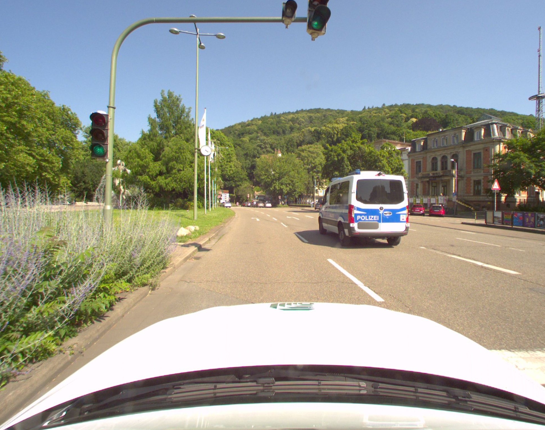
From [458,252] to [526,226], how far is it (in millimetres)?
12629

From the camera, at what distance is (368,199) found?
861cm

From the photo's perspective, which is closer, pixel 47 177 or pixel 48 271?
pixel 48 271

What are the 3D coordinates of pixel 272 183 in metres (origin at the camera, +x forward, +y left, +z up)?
(70.19, -0.09, 8.29)

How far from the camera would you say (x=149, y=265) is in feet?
17.1

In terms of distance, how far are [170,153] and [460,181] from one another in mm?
42738

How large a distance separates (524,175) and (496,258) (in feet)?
100

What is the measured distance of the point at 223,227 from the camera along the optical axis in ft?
50.2

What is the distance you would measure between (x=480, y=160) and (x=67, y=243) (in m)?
49.9

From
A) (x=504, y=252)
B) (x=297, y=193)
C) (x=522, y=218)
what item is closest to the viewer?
(x=504, y=252)

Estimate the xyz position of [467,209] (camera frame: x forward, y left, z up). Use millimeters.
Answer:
(38230, -28644, 815)

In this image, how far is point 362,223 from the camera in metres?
7.88

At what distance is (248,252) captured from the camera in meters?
8.00

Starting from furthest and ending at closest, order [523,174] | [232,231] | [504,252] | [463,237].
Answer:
[523,174]
[232,231]
[463,237]
[504,252]

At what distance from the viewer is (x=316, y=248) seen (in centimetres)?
858

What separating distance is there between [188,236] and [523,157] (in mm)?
35934

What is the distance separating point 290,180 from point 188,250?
2598 inches

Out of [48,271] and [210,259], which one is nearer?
[48,271]

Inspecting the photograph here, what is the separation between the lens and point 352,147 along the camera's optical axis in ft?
109

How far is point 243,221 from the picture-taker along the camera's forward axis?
20340 millimetres

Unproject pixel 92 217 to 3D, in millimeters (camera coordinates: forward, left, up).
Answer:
(5244, 3317, -37)

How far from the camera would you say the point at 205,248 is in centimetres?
901
